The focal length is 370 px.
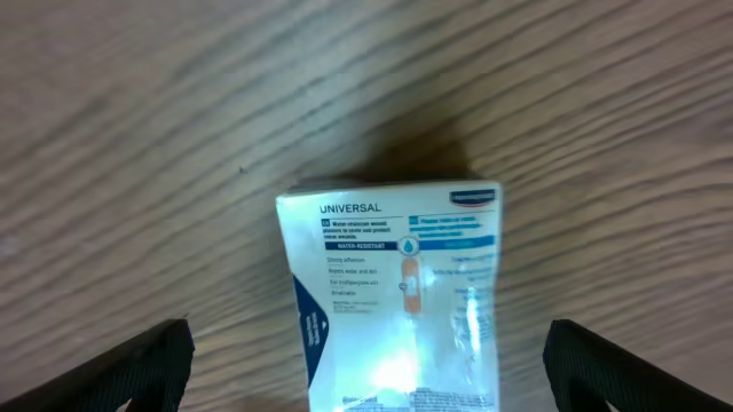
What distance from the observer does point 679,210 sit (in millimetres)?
167

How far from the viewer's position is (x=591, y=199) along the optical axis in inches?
6.56

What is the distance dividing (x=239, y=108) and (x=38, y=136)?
9.2cm

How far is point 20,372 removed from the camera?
195 mm

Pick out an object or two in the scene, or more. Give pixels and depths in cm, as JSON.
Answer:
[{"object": "white bandage box", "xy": [394, 299], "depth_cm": 13.9}]

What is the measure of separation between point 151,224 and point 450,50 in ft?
0.508

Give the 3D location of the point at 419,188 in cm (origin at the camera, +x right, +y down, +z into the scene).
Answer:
(1.9, -0.6, 12.7)

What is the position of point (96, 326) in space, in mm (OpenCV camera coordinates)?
(-136, 62, 187)

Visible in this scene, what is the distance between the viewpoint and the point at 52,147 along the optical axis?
0.165m

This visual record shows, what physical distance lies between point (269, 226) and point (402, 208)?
0.072m

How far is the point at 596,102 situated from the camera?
0.156 m

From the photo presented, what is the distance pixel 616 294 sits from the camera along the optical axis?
178mm

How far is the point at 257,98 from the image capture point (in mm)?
158

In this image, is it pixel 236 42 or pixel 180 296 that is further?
pixel 180 296

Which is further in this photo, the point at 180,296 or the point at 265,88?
the point at 180,296

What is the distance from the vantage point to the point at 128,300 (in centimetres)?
18.3

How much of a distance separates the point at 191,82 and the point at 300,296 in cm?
10.1
